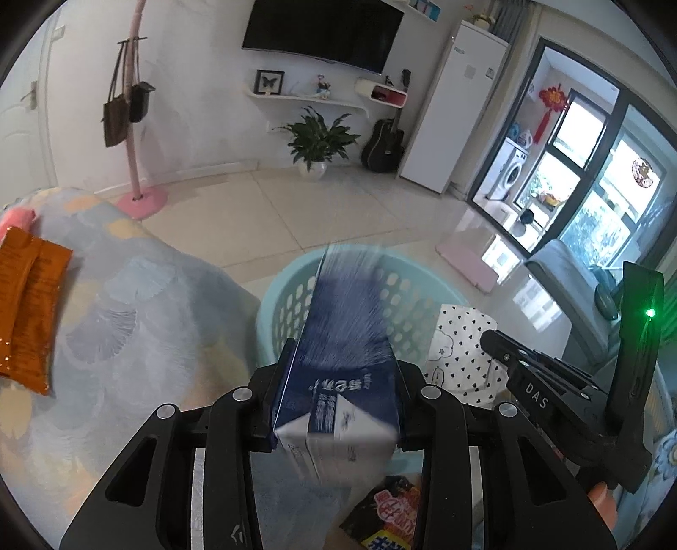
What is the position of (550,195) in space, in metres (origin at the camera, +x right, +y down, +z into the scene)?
(2.791, -1.120, 2.460)

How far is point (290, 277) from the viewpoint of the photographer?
266 millimetres

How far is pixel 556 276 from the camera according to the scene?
995 millimetres

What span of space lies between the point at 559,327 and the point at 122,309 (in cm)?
128.5

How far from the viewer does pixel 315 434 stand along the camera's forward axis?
65 millimetres

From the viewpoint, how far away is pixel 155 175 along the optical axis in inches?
51.27

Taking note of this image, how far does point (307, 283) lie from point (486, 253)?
964 mm

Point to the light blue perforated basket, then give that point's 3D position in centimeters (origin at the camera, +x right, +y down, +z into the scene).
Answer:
(292,296), at (-5.0, 1.8, 27.3)

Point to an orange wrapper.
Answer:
[29,305]

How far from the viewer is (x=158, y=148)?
3.918 feet

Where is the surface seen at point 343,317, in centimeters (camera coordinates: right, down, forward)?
(0.2, 1.5, 10.6)

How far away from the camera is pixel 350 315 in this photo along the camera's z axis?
10.7 centimetres

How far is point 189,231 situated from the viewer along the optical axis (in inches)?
46.05

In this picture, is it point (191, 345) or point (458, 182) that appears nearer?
point (191, 345)

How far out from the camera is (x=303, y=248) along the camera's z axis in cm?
130.7

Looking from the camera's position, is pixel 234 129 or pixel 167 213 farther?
pixel 234 129

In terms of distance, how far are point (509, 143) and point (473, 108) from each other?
1.047 meters

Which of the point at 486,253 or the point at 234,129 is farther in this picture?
the point at 234,129

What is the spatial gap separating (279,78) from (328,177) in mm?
867
